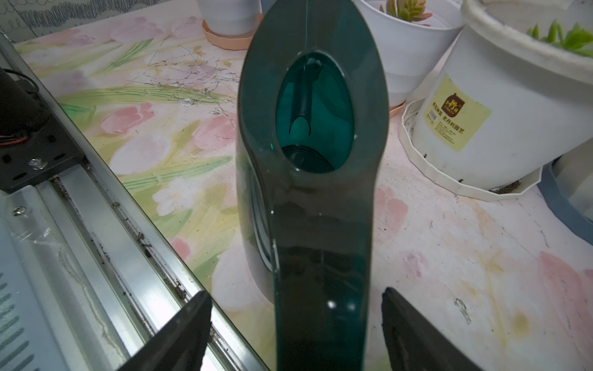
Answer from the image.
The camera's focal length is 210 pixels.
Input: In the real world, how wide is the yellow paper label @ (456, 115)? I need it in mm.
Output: About 56 mm, judging by the image.
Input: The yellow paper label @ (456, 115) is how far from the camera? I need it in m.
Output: Estimated at 0.208 m.
